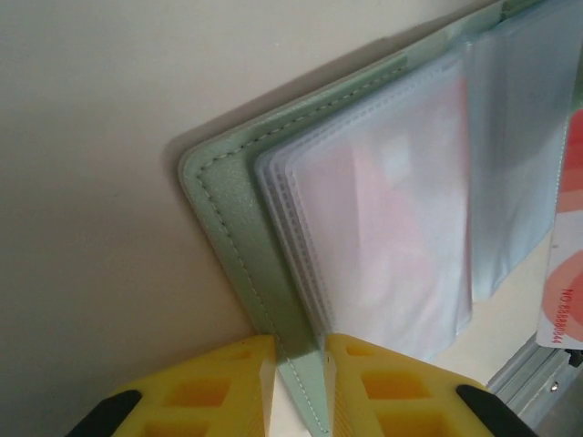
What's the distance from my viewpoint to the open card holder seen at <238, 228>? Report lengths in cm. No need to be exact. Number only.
8
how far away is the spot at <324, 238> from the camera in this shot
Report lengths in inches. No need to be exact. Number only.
3
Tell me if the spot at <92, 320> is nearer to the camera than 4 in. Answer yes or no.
yes
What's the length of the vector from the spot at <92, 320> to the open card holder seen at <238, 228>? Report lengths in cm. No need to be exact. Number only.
3
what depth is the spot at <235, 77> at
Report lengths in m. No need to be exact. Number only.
0.07
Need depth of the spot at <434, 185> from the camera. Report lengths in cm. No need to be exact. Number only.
10
